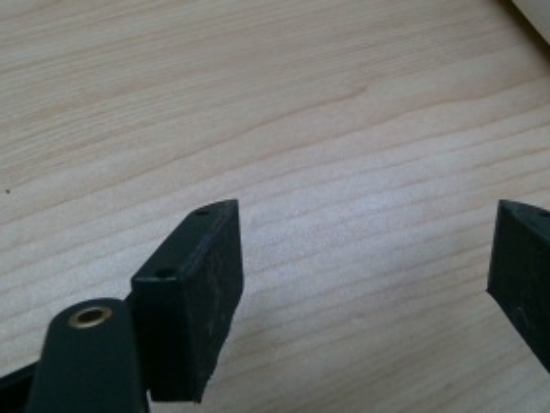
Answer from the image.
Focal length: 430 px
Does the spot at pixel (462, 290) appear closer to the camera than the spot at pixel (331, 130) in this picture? yes
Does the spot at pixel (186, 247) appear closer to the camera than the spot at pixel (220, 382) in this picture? yes
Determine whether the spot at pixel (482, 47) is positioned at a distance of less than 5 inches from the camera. no
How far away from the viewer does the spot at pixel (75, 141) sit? 5.8 inches
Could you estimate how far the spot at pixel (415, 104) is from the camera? 5.8 inches
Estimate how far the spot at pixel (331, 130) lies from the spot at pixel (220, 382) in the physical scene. 3.4 inches
